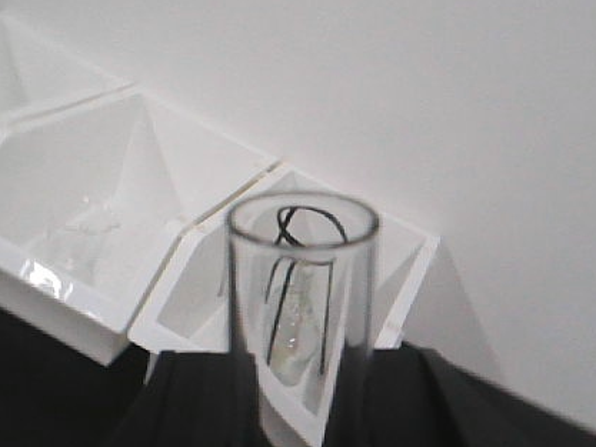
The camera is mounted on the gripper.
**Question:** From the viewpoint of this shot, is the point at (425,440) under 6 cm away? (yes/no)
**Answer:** No

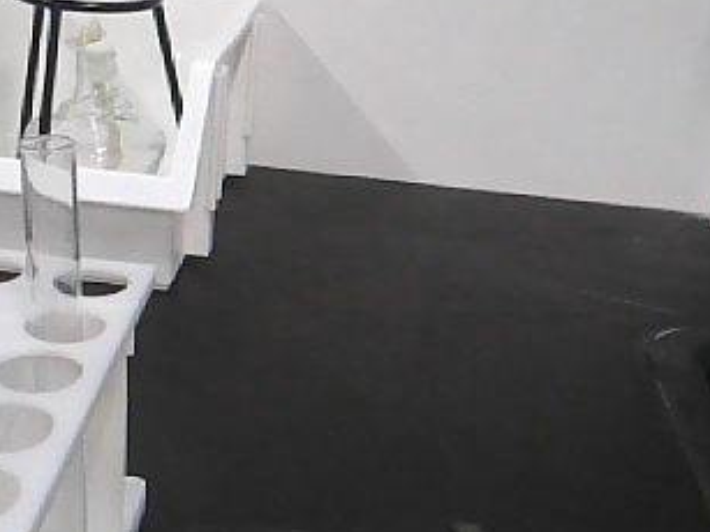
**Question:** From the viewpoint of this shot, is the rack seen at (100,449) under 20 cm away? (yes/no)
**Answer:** No

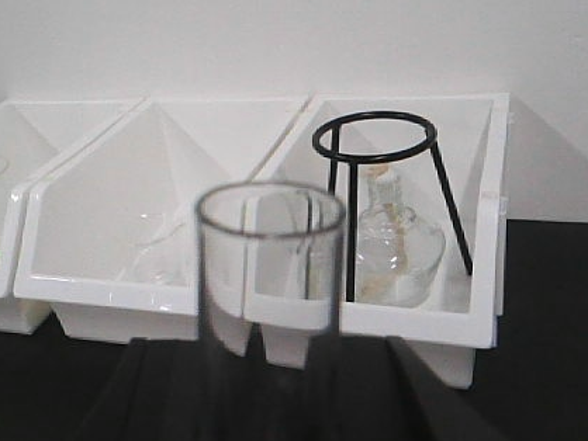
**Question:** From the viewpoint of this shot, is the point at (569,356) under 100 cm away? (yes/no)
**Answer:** Yes

